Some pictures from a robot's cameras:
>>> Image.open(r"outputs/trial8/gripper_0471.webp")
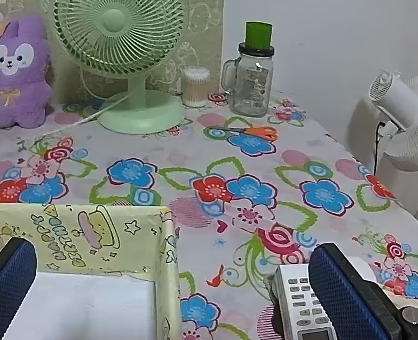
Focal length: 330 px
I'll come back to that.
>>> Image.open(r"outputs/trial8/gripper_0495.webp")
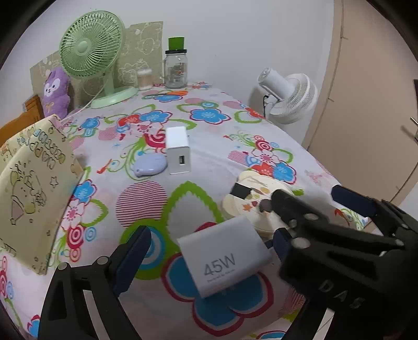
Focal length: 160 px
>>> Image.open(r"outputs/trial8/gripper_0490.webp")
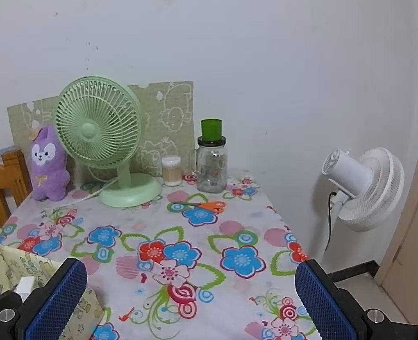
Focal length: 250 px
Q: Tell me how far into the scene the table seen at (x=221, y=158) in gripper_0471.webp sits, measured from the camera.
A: 20.7 in
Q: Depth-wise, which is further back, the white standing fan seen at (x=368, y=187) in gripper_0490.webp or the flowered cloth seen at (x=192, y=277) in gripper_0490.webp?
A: the white standing fan
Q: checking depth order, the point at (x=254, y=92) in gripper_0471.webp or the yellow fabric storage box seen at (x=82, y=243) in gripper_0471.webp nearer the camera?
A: the yellow fabric storage box seen at (x=82, y=243) in gripper_0471.webp
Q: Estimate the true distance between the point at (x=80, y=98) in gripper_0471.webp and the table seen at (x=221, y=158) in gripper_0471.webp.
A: 14.4 in
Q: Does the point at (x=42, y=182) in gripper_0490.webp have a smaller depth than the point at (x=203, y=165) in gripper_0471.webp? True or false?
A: false
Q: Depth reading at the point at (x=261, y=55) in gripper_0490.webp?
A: 27.0 in
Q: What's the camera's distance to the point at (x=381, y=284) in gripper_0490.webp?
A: 43.2 in
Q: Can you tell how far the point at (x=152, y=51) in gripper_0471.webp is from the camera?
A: 18.5 in
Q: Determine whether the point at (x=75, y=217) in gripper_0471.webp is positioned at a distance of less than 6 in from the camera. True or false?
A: false
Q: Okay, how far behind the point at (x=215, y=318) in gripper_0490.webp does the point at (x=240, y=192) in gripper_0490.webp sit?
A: 14.2 in
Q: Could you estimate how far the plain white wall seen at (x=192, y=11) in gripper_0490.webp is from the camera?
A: 23.9 in
